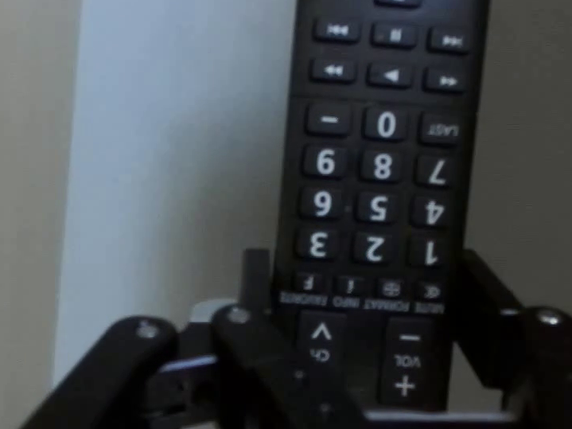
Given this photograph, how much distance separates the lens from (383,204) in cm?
15.2

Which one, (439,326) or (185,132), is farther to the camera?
(185,132)

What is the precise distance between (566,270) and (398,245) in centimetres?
11.4

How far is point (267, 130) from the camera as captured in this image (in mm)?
228

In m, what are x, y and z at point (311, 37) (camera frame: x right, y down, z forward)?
(0.006, -0.046, 0.154)

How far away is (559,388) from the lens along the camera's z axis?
96mm

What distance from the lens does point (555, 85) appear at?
230 millimetres

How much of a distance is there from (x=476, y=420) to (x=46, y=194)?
0.167 metres

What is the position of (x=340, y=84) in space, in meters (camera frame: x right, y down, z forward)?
(0.014, -0.034, 0.154)

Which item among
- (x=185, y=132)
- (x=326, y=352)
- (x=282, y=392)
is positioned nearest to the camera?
(x=282, y=392)

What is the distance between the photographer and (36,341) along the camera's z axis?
213mm

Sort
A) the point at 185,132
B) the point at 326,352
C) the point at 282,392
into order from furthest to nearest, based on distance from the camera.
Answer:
the point at 185,132
the point at 326,352
the point at 282,392

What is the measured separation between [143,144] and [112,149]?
0.49 inches

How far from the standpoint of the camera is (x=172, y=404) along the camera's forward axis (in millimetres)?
114

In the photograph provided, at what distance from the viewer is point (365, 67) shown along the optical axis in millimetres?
154

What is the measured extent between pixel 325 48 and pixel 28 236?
0.119 metres

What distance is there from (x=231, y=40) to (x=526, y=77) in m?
0.114

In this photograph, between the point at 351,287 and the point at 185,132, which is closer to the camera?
the point at 351,287

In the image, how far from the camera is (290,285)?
0.152m

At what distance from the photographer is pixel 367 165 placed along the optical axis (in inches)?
5.96

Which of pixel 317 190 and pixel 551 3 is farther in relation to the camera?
pixel 551 3

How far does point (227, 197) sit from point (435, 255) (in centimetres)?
9.9

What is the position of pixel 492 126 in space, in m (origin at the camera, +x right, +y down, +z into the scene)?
(0.079, -0.034, 0.231)
